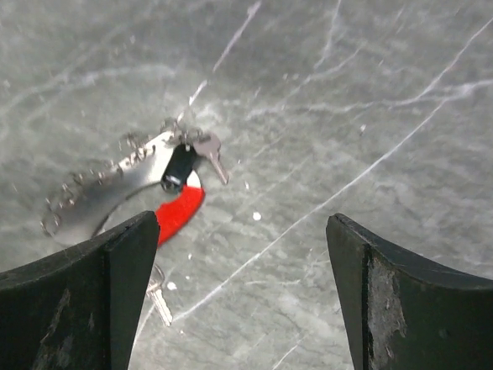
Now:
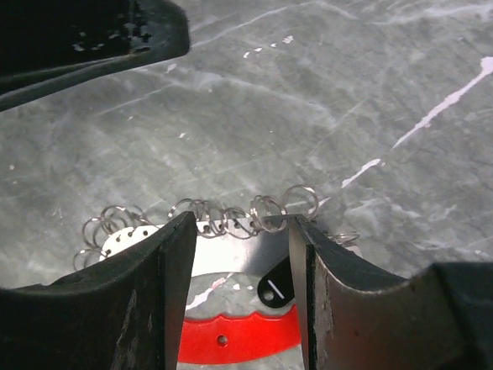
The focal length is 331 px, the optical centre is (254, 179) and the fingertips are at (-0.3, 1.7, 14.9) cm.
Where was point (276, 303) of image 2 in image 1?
[176, 188]
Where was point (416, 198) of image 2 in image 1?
[235, 91]
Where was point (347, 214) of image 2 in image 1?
[197, 117]
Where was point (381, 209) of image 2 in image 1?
[217, 106]
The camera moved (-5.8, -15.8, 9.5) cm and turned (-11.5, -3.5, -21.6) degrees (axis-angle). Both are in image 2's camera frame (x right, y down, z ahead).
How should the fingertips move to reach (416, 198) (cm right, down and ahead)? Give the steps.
Same point in image 1: (235, 91)
Lens distortion: small
With the camera's turn undone = (235, 91) rotated by (11.5, 3.5, 21.6) degrees = (304, 19)
Disparity in y = 19 − 198 = -179 px
Pixels from centre = 19 − 179 = -160 px
Depth = (focal length × move down − pixels from centre × move ahead) ÷ disparity = (331 × (-15.8) − (-160) × 9.5) ÷ (-179) = (-5229.8 − (-1520)) ÷ (-179) = -3709.8 ÷ (-179) = 20.7 cm
Right of the camera = (x − centre x) × depth ÷ focal length = (416 − 254) × 20.7 ÷ 331 = 10.1 cm
Down from the camera = (y − centre y) × depth ÷ focal length = (198 − 179) × 20.7 ÷ 331 = 1.2 cm
Offset = (right, down, depth) − fingertips = (10.1, 1.2, 20.7) − (-0.3, 1.7, 14.9) = (10.4, -0.5, 5.8) cm
Between the fingers? no
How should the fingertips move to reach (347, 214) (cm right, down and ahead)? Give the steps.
Same point in image 1: (197, 117)
Lens distortion: small
With the camera's turn undone = (197, 117) rotated by (11.5, 3.5, 21.6) degrees = (255, 32)
Disparity in y = 32 − 214 = -182 px
Pixels from centre = 32 − 179 = -147 px
Depth = (focal length × move down − pixels from centre × move ahead) ÷ disparity = (331 × (-15.8) − (-147) × 9.5) ÷ (-182) = (-5229.8 − (-1396.5)) ÷ (-182) = -3833.3 ÷ (-182) = 21.1 cm
Right of the camera = (x − centre x) × depth ÷ focal length = (347 − 254) × 21.1 ÷ 331 = 5.9 cm
Down from the camera = (y − centre y) × depth ÷ focal length = (214 − 179) × 21.1 ÷ 331 = 2.2 cm
Offset = (right, down, depth) − fingertips = (5.9, 2.2, 21.1) − (-0.3, 1.7, 14.9) = (6.2, 0.5, 6.2) cm
Between the fingers? no
